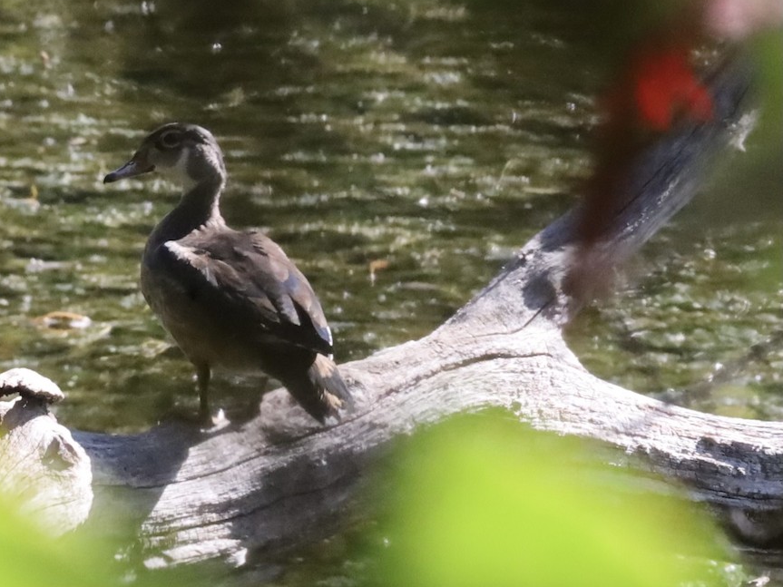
Taking the wood duck located at (229,282) as the reference, how far behind it is the point at (688,303) in depth? Measure in feet.
Relative to the camera, the point at (688,303) is deeper than the wood duck located at (229,282) by 2.5 ft.
I'd like the distance from the camera to the weathered driftwood. Measure in feet.
The scene depth at the weathered driftwood is 6.4 ft.
Looking at this photo, is the point at (127,221) or the point at (520,344) farther from where the picture was taken?
From the camera's viewpoint, the farther of the point at (127,221) and the point at (520,344) is the point at (127,221).
camera to the point at (691,35) distance pls
Measure in feet.
The point at (691,35) sits 3.2 ft from the camera.
The weathered driftwood located at (396,396) from the wood duck located at (229,282), distance? Measure in feet.
The distance from the weathered driftwood located at (396,396) to the wood duck located at (229,282) is 0.7 ft.
How far off is the point at (520,344) from the point at (691,35)? Measure in feet.
The 3D distance between the point at (691,35) and the point at (520,344) comes to 3.7 ft.
